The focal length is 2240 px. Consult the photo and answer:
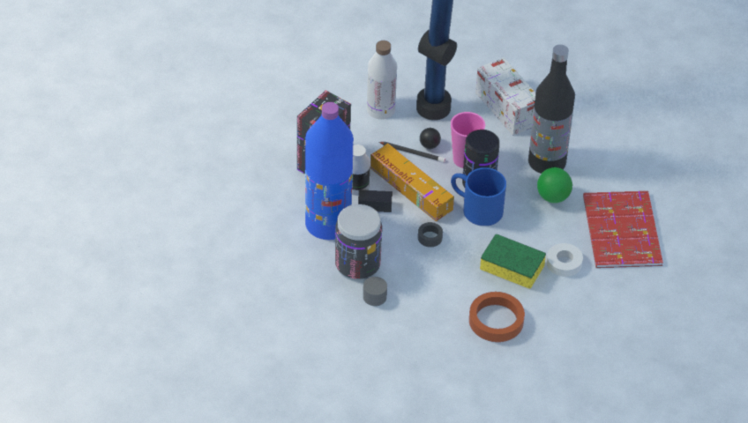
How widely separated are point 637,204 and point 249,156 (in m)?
0.76

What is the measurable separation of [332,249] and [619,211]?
560mm

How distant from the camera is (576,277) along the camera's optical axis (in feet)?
13.80

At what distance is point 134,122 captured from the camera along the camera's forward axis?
14.596ft

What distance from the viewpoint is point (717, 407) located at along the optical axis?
13.142 ft

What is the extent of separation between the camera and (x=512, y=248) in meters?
4.20

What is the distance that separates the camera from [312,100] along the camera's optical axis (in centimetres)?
450.3

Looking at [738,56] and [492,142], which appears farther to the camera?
[738,56]

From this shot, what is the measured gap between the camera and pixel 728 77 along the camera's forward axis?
4.58m

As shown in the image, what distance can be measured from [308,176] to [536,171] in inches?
19.60

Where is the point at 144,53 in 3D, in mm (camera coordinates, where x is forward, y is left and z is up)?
(4583, 471, 324)

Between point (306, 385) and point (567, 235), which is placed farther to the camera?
point (567, 235)

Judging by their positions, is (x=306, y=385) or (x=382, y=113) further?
(x=382, y=113)

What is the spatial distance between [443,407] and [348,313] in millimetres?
274

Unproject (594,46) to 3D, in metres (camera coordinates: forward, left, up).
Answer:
(4.633, -0.458, 0.342)

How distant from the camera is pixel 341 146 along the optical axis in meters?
4.08

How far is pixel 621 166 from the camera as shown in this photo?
14.441 ft

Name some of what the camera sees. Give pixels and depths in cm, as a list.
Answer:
- block (376, 199): 428.5 cm
- sponge (512, 261): 417.8 cm
